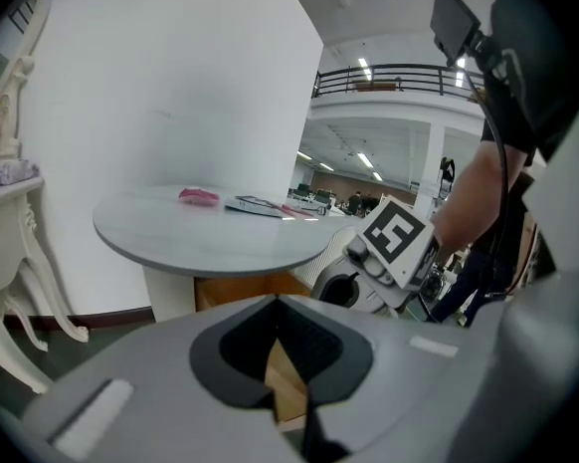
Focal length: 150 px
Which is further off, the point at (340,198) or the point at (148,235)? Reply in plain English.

The point at (340,198) is the more distant one.

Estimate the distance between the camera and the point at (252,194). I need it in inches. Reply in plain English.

25.8 inches, roughly.

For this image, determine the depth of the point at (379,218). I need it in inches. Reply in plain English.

It's 6.3 inches away.

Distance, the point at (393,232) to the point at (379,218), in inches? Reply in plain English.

1.0 inches

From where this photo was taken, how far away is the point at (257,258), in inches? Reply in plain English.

It's roughly 6.7 inches from the lens.

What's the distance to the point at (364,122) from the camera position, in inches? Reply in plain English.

About 92.2 inches from the camera.

